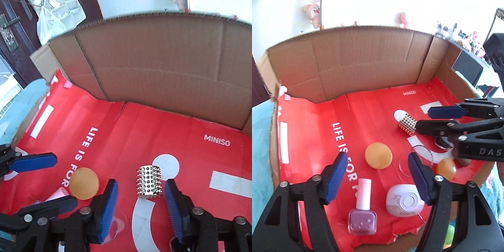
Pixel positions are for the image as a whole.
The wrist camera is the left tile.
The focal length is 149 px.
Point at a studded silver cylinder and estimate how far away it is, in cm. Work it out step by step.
Position in the image: (149, 182)
Endpoints: (136, 182), (161, 181)
Apparent span = sqrt((161 - 136)^2 + (182 - 181)^2) = 25 px
Real span: about 2.6 cm
Depth = focal length * real span / apparent span = 149 * 2.6 / 25 = 15.5 cm
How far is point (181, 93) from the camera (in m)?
0.165
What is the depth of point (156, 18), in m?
0.093
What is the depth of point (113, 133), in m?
0.199
